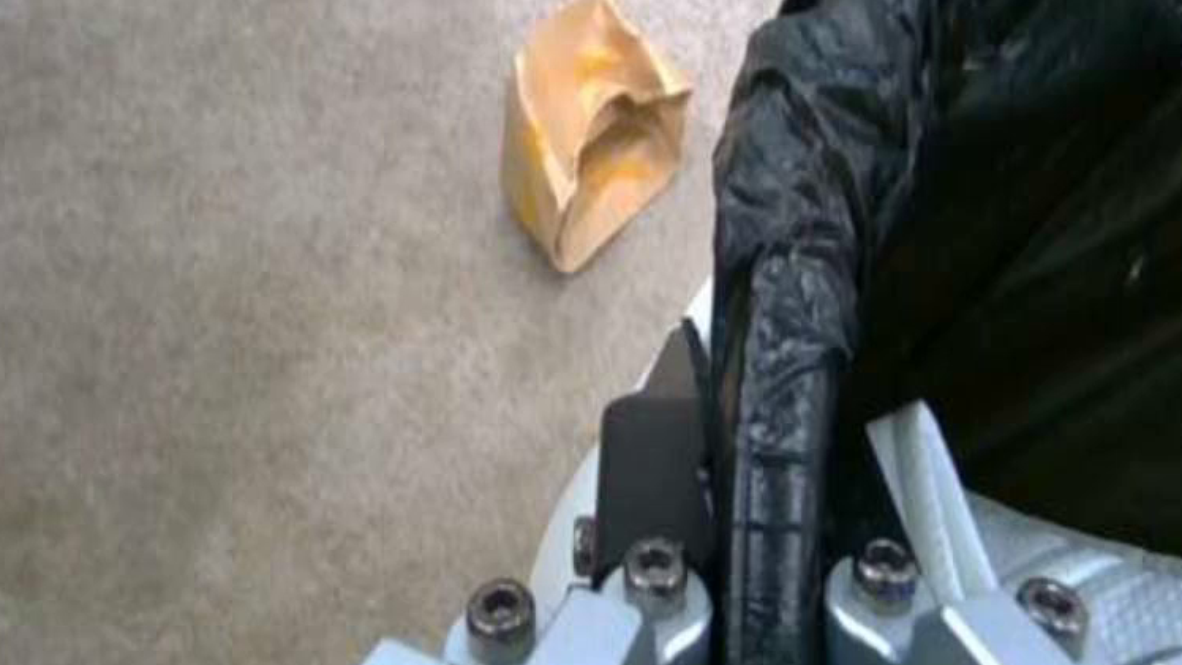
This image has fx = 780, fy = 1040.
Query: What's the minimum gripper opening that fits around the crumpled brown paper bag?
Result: 0.14 metres
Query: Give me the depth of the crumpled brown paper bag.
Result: 0.59 metres
